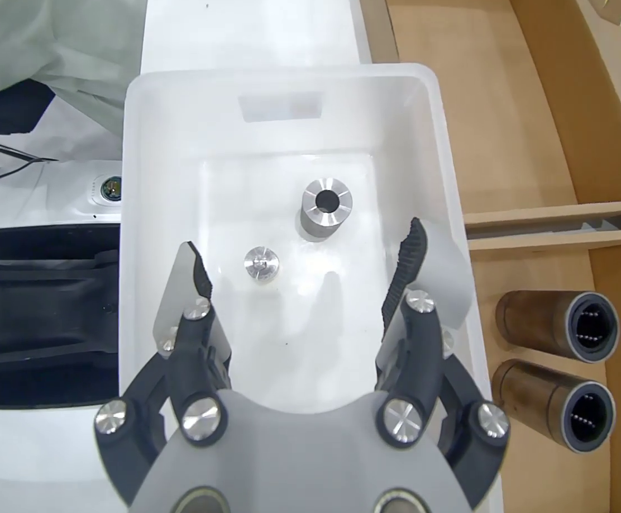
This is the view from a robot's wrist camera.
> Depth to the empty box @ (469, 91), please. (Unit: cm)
26.6 cm.
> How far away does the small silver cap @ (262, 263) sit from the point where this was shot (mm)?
193 mm.
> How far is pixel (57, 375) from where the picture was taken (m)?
0.493 m.
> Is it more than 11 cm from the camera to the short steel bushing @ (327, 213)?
Yes.
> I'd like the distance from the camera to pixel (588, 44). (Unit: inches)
8.5 in.
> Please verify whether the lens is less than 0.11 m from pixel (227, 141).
No.
